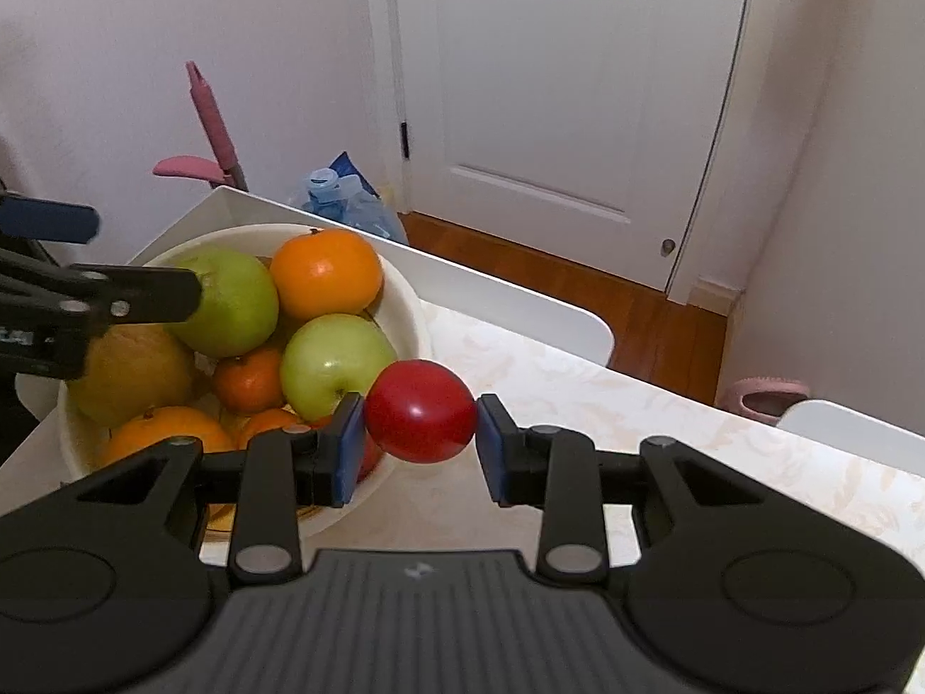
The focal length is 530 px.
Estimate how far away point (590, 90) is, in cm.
103.3
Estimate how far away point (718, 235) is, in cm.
108.9
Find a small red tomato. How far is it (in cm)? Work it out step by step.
Location: (418, 409)
Edge pixels: (420, 360), (420, 462)
Size in the image = 462 - 360 = 102 px
Actual size ≈ 2.7 cm
Depth = focal length × actual size / size in the image = 530 × 2.7 / 102 = 14.0 cm
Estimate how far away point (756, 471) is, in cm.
21.4
